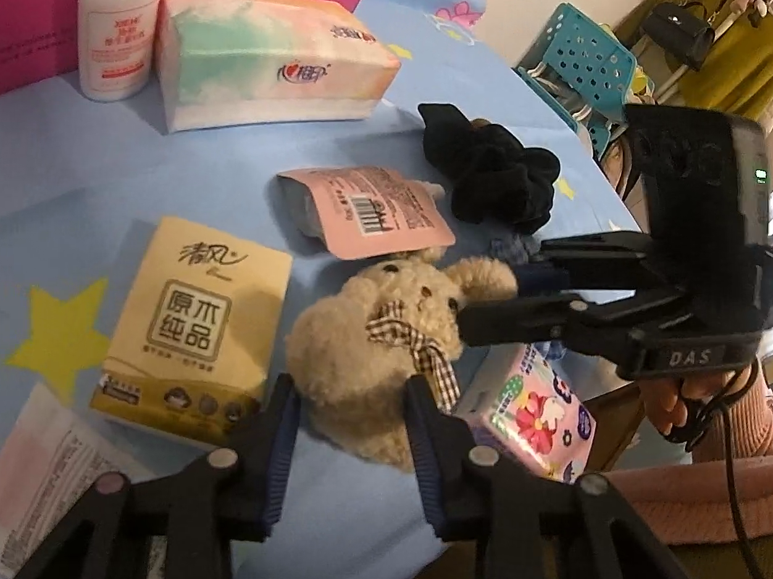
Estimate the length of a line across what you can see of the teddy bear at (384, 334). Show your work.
Actual size ≈ 5.5 cm
Edge pixels: (321, 299), (454, 373)
Apparent size = √((454 − 321)² + (373 − 299)²) = 152 px
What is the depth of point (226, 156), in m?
0.173
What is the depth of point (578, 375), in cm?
20.9
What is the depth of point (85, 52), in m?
0.130
